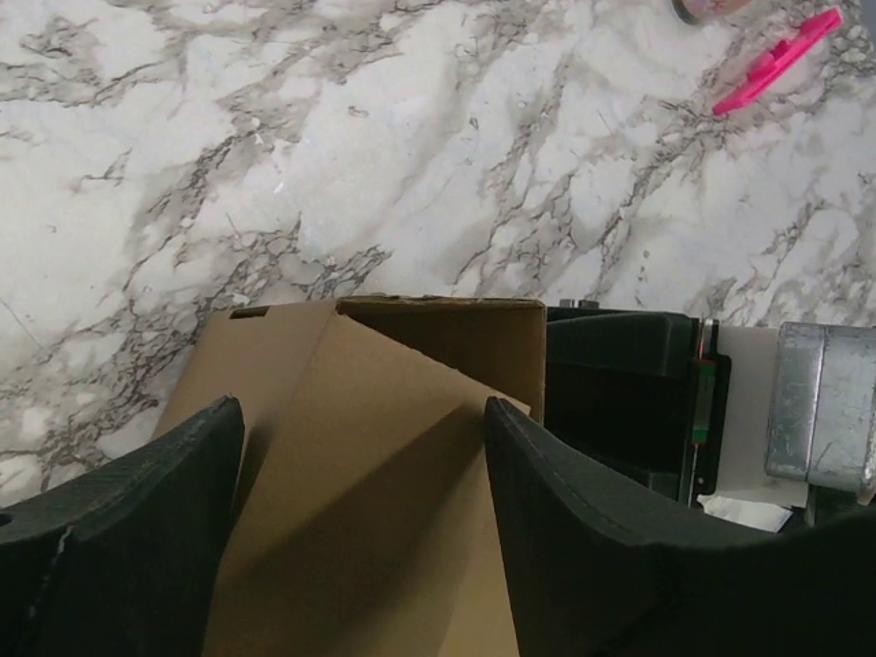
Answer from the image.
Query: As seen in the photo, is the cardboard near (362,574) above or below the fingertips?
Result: below
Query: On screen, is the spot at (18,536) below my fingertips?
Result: yes
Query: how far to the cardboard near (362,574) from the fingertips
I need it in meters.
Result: 0.041 m
